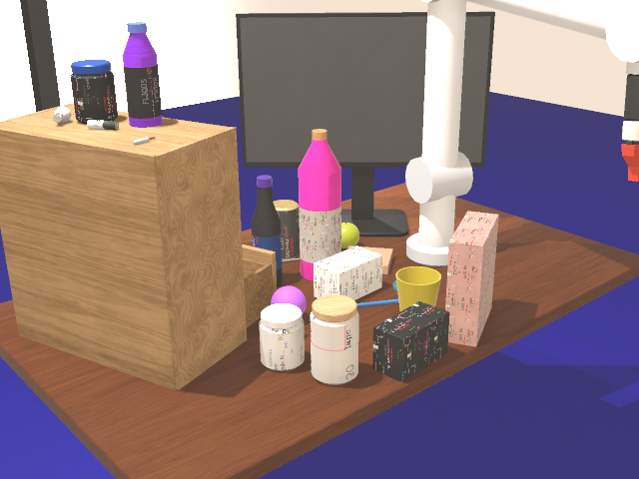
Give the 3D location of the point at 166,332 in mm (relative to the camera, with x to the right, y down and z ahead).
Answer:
(-241, 147, 1249)

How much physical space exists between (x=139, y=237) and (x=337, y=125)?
30.82 inches

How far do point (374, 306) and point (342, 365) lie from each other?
293 mm

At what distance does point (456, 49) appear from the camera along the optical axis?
1581 mm

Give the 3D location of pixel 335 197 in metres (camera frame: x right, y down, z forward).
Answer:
(0.033, -0.086, 1.608)

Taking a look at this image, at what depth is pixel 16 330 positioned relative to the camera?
58.16 inches

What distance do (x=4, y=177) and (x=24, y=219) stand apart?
76 millimetres

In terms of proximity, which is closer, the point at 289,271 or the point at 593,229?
the point at 289,271

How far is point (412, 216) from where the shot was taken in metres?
2.019

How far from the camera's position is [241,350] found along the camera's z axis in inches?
55.14

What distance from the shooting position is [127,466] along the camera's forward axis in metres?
1.108

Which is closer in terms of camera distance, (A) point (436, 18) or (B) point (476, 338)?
(B) point (476, 338)

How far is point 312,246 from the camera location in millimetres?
1638

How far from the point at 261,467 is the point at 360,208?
37.22 inches

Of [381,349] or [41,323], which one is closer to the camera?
[381,349]

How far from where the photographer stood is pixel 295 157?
190.6cm

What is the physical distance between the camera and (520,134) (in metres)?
5.466
